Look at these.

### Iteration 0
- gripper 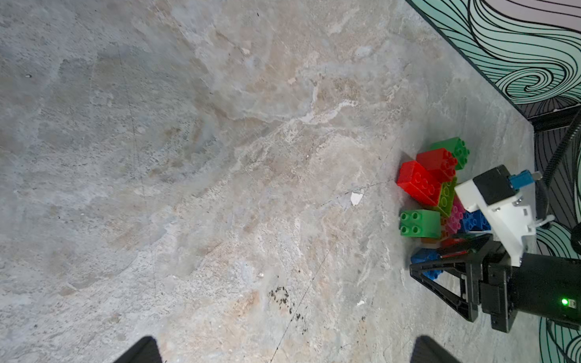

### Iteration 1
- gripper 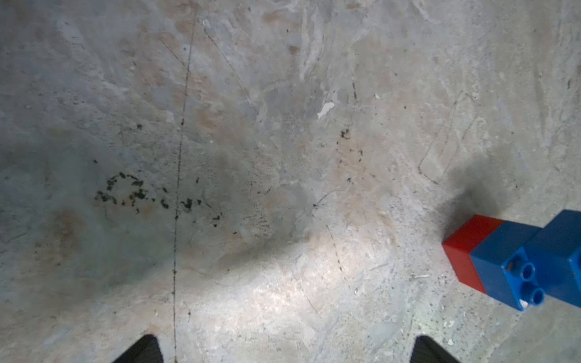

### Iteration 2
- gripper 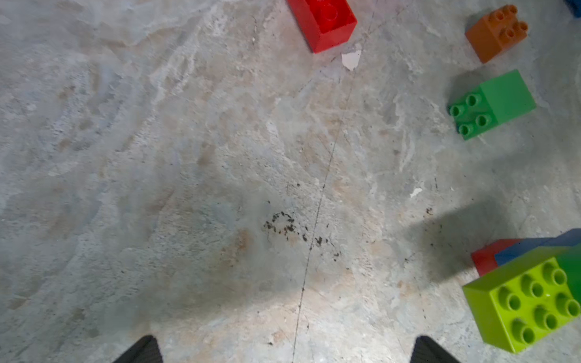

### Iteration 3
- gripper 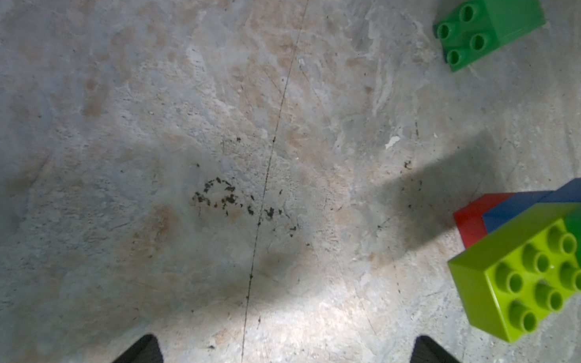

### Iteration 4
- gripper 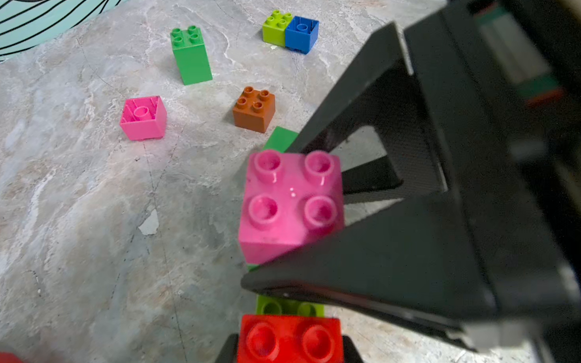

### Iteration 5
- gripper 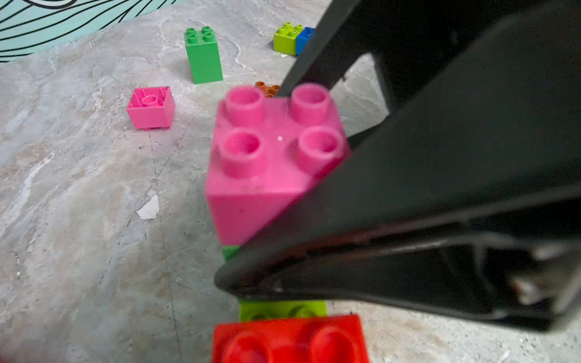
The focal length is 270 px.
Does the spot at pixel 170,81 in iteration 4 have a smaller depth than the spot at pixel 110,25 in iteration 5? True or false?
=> true
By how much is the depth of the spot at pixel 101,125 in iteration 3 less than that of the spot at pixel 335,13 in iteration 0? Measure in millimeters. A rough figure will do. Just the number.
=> 220
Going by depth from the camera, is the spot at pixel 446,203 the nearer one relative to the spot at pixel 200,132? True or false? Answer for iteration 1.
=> false
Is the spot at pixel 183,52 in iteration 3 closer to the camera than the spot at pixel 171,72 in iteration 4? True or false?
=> true
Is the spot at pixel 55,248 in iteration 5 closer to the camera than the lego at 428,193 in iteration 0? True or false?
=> true
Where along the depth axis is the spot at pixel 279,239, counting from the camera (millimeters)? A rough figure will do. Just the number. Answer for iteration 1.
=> 144
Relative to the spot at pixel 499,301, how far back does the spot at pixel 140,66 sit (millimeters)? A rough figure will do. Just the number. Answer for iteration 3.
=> 23
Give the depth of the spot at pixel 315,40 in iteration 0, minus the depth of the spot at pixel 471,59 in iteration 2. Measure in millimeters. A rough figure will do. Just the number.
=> 65
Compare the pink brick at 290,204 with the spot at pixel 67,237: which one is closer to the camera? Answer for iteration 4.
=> pink brick at 290,204
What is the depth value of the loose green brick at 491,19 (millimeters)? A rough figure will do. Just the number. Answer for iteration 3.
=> 154
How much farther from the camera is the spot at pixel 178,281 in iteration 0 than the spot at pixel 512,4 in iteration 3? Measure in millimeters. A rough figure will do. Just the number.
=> 43
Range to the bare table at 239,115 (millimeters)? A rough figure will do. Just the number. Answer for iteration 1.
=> 136
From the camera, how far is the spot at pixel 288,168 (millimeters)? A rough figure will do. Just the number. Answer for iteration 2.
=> 193
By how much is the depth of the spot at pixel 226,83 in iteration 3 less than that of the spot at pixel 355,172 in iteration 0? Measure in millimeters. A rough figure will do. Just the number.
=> 183
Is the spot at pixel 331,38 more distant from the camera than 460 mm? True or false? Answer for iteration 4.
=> false
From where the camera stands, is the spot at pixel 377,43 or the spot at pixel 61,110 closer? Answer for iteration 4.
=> spot at pixel 377,43
